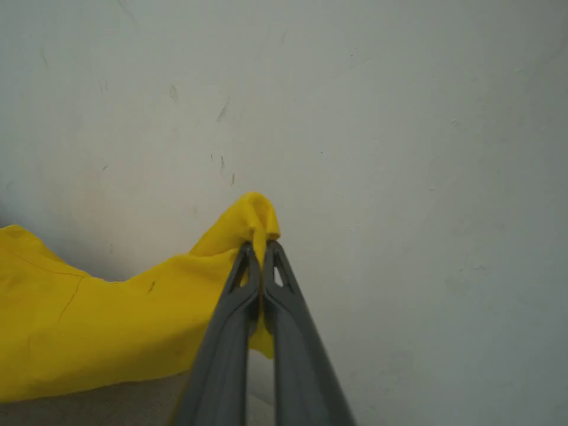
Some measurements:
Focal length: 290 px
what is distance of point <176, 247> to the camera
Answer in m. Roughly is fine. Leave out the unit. 0.39
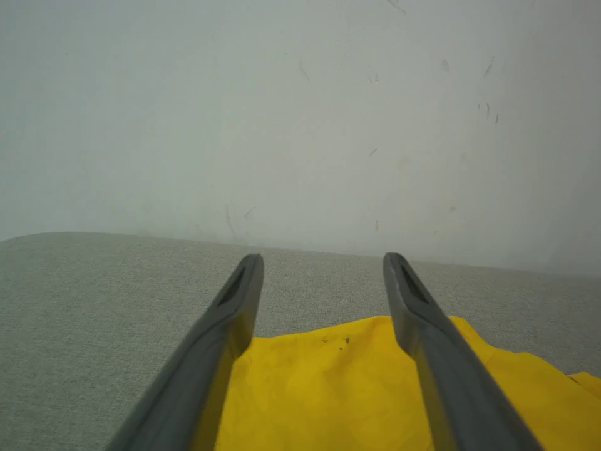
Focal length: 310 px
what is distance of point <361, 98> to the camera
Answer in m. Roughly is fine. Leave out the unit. 0.45
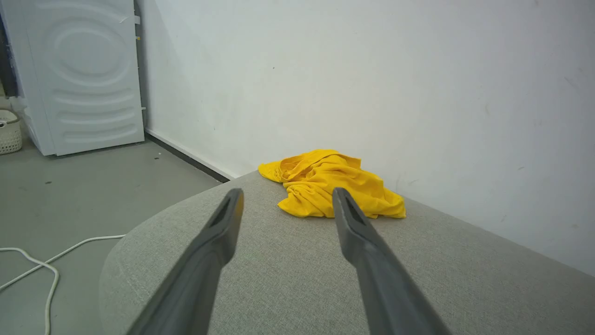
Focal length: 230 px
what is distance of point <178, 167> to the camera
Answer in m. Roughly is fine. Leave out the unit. 1.27
